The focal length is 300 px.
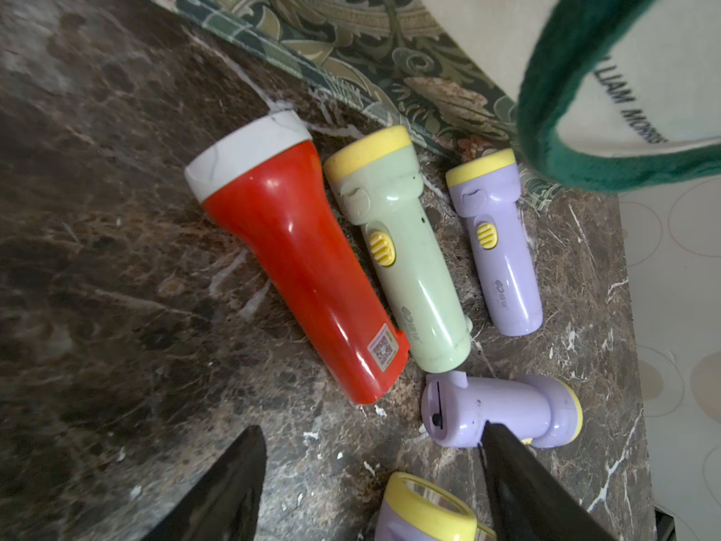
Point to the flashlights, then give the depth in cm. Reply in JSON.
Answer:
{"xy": [402, 253], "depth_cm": 14.8}

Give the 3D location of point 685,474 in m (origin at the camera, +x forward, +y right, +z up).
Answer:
(0.421, 0.475, -0.279)

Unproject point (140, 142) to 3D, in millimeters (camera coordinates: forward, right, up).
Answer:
(122, -85, 47)

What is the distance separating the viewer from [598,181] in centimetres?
11.9

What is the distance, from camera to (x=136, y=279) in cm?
11.6

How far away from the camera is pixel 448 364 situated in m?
0.161

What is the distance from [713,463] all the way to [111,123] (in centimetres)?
71.6

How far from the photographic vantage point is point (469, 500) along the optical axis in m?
0.202

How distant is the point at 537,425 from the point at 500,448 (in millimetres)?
142

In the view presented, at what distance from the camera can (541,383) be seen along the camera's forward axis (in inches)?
8.21

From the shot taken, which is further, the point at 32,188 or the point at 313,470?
the point at 313,470

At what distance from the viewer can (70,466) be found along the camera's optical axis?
0.333 ft

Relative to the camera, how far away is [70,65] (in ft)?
0.369

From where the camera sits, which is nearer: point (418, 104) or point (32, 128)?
point (32, 128)

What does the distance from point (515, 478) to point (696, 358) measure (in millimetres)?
572

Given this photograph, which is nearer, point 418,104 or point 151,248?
point 151,248

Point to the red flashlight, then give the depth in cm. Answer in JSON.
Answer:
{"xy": [300, 262], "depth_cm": 11.9}

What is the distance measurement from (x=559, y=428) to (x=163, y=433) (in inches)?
8.85

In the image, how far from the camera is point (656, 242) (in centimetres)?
45.9
